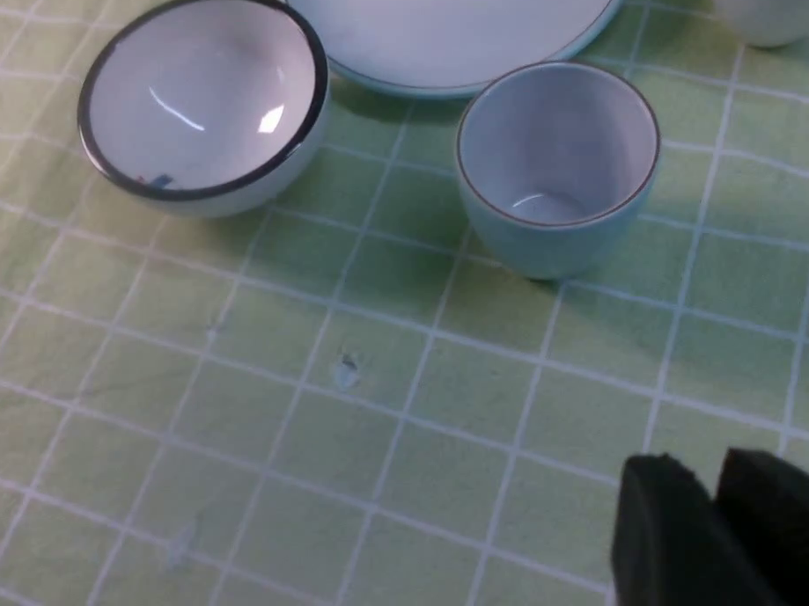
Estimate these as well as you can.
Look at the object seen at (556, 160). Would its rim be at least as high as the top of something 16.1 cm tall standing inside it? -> Nope.
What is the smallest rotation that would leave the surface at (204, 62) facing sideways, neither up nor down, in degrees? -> 52°.
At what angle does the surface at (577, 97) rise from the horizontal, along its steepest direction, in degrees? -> 77°.
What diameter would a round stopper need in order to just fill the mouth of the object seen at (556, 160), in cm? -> 6.7 cm.
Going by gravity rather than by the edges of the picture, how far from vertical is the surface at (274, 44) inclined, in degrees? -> 40°.
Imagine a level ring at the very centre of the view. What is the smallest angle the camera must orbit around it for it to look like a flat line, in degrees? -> 65°.
